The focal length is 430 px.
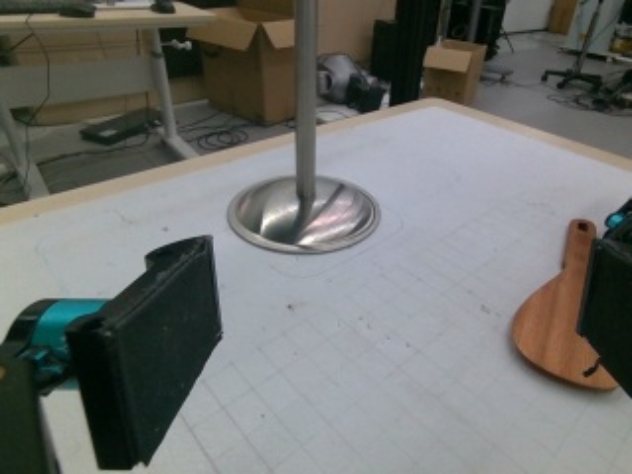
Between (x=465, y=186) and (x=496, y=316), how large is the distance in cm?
21.3

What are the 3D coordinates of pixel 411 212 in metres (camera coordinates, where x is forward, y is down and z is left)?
(0.433, -0.025, -0.099)

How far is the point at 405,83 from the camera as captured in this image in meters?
1.618

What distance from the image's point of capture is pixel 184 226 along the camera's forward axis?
408mm

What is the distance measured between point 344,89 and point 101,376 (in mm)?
2551

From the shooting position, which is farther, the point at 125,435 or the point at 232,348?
the point at 232,348

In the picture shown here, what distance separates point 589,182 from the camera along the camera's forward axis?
0.500m

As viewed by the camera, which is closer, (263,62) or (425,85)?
(263,62)

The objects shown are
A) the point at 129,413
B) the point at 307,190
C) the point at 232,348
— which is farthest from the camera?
the point at 307,190

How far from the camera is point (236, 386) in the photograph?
0.862 ft

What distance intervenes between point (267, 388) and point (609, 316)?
0.700ft

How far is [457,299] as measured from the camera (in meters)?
0.325

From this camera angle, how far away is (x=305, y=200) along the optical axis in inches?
16.66

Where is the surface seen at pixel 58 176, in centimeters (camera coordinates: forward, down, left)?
(182.0, -24.3, 103.1)

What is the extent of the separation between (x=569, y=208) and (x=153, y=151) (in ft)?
6.319

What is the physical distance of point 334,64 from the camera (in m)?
2.481

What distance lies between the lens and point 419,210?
17.14 inches

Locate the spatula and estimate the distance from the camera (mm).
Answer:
(553,320), 290 mm
